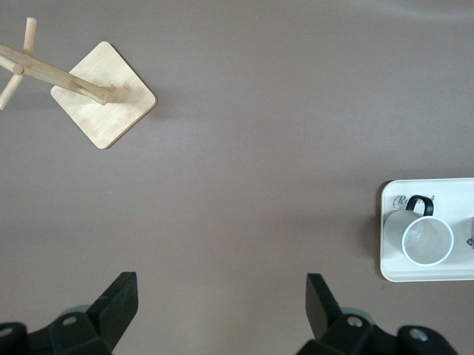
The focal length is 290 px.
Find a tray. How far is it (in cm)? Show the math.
Location: (452, 195)
Endpoints: (426, 180), (426, 280)
Span in pixels = 280 − 180 = 100 px
Physical span ≈ 21.8 cm
Depth = focal length × physical span / span in pixels = 290 × 21.8 / 100 = 63.2 cm
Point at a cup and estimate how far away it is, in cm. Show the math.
Location: (424, 237)
Endpoints: (400, 251), (439, 218)
Span in pixels = √((439 − 400)² + (251 − 218)²) = 51 px
Physical span ≈ 9.4 cm
Depth = focal length × physical span / span in pixels = 290 × 9.4 / 51 = 53.5 cm
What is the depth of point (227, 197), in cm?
60.7
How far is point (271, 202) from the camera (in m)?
0.607
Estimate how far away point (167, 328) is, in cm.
63.6
